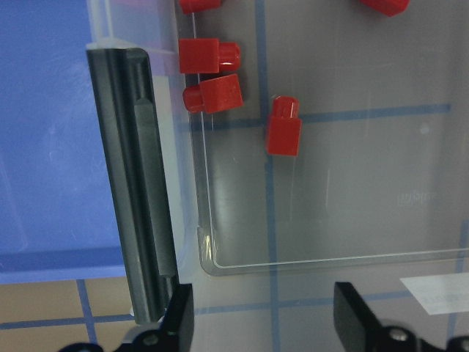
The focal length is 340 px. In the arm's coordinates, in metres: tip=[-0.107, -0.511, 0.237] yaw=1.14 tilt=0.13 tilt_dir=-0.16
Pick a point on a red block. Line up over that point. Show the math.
Red block: pixel (283, 127)
Where the gripper would land: (241, 179)
Gap right in the picture ≈ 0.041 m
Gap up in the picture ≈ 0.061 m
Picture right, in the arm's axes = (cos(yaw), sin(yaw)) = (cos(1.14), sin(1.14)) = (0.418, 0.909)
Picture up, in the arm's axes = (-sin(yaw), cos(yaw)) = (-0.909, 0.418)
Move = gap right × picture right + gap up × picture up = 0.041 × (0.418, 0.909) + 0.061 × (-0.909, 0.418) = (-0.038, 0.063) m
New position = tip + move = (-0.107, -0.511) + (-0.038, 0.063) = (-0.145, -0.448) m
Distance to move = √((-0.038)² + 0.063²) = 0.074 m
Lined up to begin with (within 0.02 m)? 0.074 ≥ 0.02, so no
